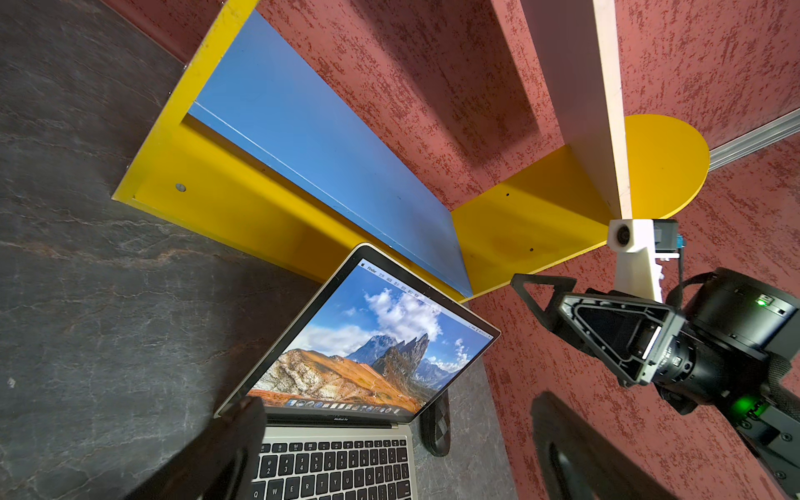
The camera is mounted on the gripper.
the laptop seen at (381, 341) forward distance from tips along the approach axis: 0.16 m.
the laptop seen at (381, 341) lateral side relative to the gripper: Left.
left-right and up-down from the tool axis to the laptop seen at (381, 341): Left by 0.02 m / down by 0.13 m.
